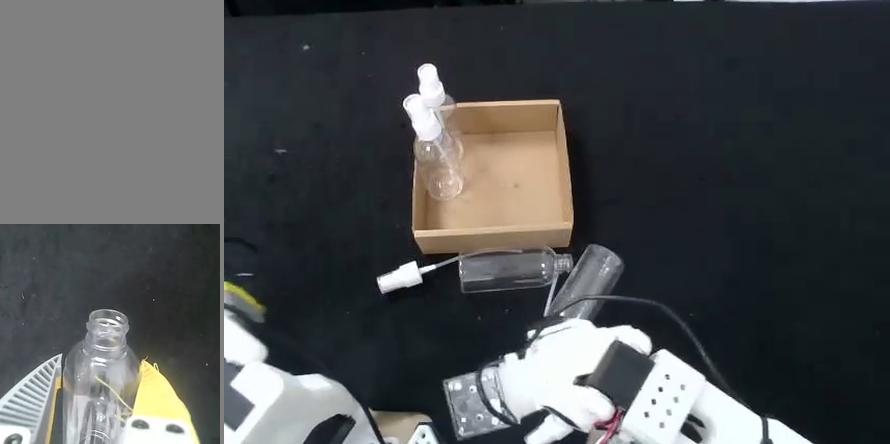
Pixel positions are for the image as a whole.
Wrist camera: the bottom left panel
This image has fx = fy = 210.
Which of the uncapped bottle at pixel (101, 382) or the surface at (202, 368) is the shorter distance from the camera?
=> The uncapped bottle at pixel (101, 382)
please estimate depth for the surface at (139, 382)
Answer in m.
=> 0.112 m
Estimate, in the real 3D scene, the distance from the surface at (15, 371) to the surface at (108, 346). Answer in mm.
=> 90 mm
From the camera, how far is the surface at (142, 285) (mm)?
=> 138 mm
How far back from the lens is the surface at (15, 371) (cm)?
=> 15.7 cm
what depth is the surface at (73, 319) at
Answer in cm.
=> 14.3 cm
